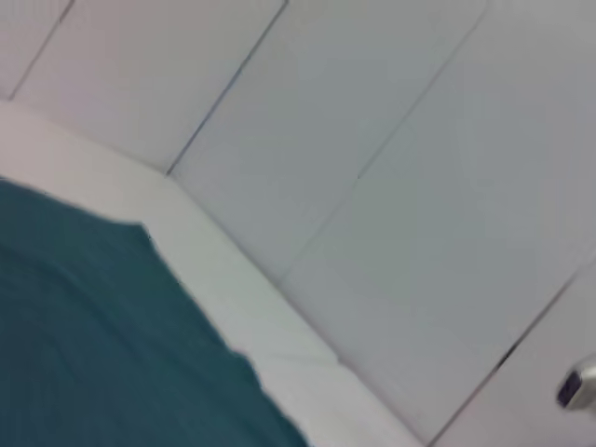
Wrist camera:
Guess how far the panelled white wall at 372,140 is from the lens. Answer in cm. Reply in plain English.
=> Depth: 101.8 cm.
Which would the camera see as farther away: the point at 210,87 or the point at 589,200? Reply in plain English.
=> That would be the point at 210,87.
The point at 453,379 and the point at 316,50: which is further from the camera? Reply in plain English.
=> The point at 316,50, I'd say.
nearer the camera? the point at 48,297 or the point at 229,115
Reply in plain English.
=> That's the point at 48,297.
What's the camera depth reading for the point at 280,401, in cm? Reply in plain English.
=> 64.7 cm, roughly.
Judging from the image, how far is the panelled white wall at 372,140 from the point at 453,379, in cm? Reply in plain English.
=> Best guess: 42.9 cm.
